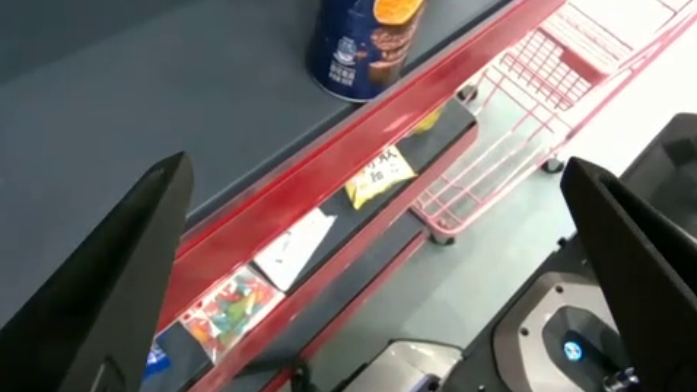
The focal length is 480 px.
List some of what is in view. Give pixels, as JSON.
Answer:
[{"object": "cart", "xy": [565, 69]}]

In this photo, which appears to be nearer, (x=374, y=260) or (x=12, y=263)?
(x=12, y=263)

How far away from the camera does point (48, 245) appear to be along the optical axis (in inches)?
9.13

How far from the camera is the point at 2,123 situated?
26.1 centimetres

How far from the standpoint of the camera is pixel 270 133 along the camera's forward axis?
29.3cm

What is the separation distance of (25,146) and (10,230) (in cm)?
5.2

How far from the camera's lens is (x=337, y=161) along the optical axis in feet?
1.035

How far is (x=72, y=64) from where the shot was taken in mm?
291

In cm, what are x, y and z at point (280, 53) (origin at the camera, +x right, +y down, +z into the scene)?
(-4.7, -9.9, 33.0)

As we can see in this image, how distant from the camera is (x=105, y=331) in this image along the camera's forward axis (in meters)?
0.079

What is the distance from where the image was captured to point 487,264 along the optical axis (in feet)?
4.698

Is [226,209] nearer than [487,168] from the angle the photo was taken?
Yes

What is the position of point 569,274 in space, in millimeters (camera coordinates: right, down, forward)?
(212, 76, 458)

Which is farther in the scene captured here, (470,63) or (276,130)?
(470,63)

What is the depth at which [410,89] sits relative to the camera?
0.343 metres

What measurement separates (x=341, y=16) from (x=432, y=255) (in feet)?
3.861

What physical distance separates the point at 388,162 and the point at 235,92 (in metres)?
0.516

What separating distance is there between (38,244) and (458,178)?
4.560 ft
